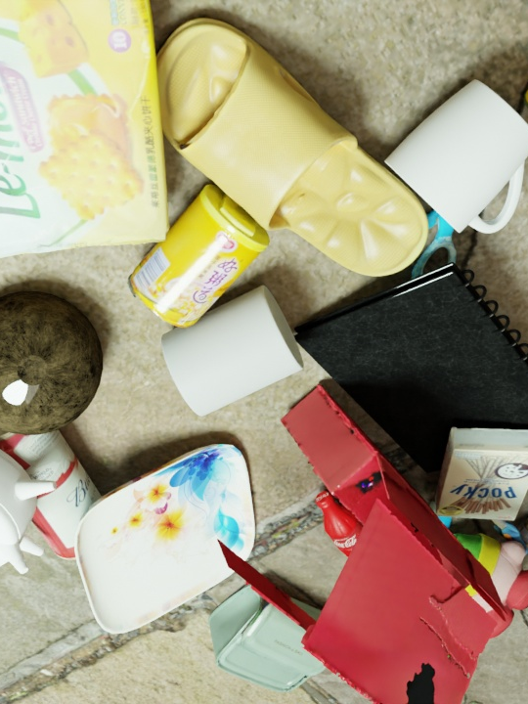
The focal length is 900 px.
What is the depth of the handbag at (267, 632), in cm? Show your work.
Endpoints: (214, 609), (306, 680)
Physical size ~ 13.0 cm
Size in the image = sqrt((306 - 214)**2 + (680 - 609)**2) = 116 px
Depth = focal length * physical size / size in the image = 900 * 13.0 / 116 = 100.9 cm
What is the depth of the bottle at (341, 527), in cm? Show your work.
Endpoints: (314, 500), (356, 543)
Physical size ~ 6.2 cm
Size in the image = sqrt((356 - 314)**2 + (543 - 500)**2) = 60 px
Depth = focal length * physical size / size in the image = 900 * 6.2 / 60 = 93.0 cm
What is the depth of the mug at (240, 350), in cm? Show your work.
Endpoints: (173, 383), (289, 325)
Physical size ~ 11.2 cm
Size in the image = sqrt((289 - 173)**2 + (383 - 325)**2) = 130 px
Depth = focal length * physical size / size in the image = 900 * 11.2 / 130 = 77.5 cm
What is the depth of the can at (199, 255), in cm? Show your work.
Endpoints: (243, 208), (154, 312)
Physical size ~ 10.9 cm
Size in the image = sqrt((243 - 154)**2 + (312 - 208)**2) = 137 px
Depth = focal length * physical size / size in the image = 900 * 10.9 / 137 = 71.6 cm
